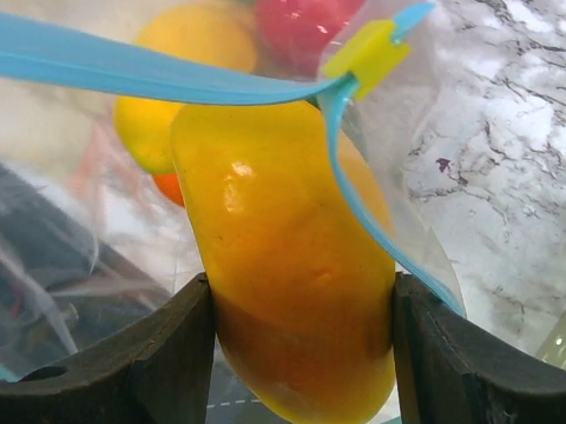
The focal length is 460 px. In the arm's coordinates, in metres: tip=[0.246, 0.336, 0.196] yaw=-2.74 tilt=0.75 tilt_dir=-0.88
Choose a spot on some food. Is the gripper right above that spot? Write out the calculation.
Food: at (301, 280)
Going straight down, the gripper lands at: (314, 285)
Offset right in the picture ≈ 0.007 m (measured in the arm's xy plane; from this camera angle, the point appears left of the landing spot)
Offset up in the picture ≈ 0.010 m
Picture right, in the arm's axes = (cos(yaw), sin(yaw)) = (cos(-2.74), sin(-2.74)) = (-0.920, -0.391)
Picture up, in the arm's axes = (-sin(yaw), cos(yaw)) = (0.391, -0.920)
Move = offset right * picture right + offset up * picture up = 0.007 * (-0.920, -0.391) + 0.010 * (0.391, -0.920) = (-0.003, -0.012) m
Goal = tip + move = (0.246, 0.336) + (-0.003, -0.012) = (0.243, 0.324) m
Length of the move = sqrt((-0.003)^2 + (-0.012)^2) = 0.012 m
Lined up (within 0.02 m)? 0.012 < 0.02, so yes
